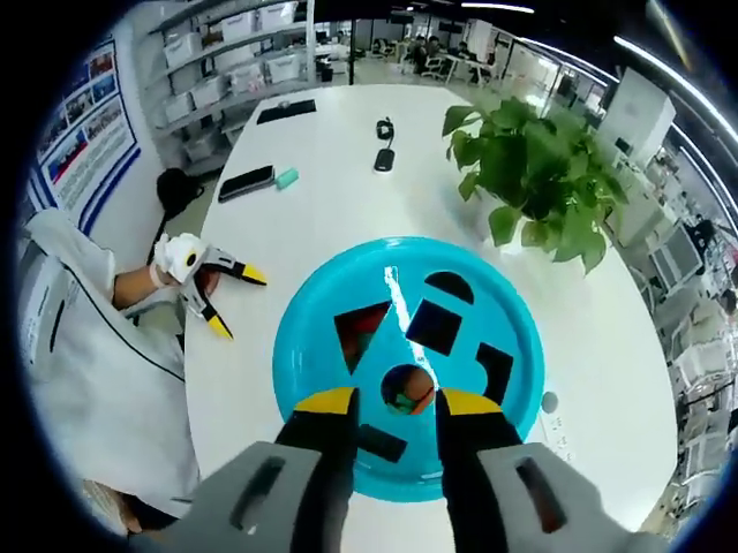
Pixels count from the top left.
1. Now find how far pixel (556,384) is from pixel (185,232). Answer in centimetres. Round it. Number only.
233
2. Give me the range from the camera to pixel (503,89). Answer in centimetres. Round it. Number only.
391
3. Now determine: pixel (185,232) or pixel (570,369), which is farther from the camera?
pixel (185,232)
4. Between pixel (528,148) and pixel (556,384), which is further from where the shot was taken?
pixel (556,384)
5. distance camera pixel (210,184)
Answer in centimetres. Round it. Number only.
173
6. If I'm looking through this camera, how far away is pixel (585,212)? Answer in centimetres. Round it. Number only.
26
